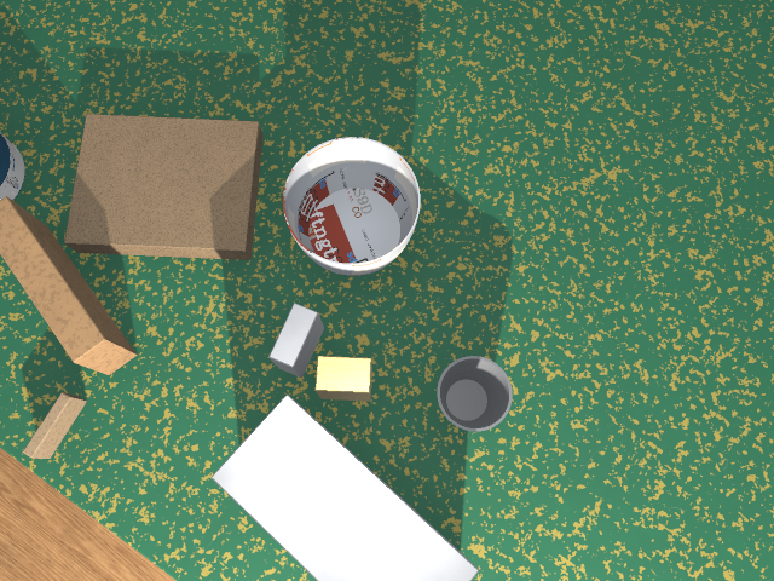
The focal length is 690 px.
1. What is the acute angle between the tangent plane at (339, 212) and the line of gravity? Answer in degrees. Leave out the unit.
90
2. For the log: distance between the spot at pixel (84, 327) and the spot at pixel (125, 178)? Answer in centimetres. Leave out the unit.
15.0
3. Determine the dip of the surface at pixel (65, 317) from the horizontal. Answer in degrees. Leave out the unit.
0
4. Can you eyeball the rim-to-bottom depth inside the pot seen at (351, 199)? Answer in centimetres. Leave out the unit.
7.2
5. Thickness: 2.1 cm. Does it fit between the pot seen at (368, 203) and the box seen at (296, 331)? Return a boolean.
True
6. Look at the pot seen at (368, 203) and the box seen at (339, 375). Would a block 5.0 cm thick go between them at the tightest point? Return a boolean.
True
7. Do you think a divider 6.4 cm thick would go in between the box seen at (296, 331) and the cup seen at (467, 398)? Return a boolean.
True
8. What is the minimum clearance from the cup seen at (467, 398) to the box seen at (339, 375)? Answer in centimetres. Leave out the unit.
5.2
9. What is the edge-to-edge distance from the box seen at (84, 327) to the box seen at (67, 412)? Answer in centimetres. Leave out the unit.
2.7
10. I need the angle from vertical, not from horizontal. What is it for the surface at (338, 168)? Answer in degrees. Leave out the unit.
12
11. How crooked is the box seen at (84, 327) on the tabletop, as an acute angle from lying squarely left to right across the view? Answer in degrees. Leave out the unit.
52
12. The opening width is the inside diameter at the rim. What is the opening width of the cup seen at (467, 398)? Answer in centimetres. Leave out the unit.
5.4
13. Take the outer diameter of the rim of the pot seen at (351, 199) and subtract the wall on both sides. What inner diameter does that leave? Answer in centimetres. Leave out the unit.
10.8
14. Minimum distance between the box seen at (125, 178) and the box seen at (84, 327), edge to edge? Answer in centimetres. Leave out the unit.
0.8
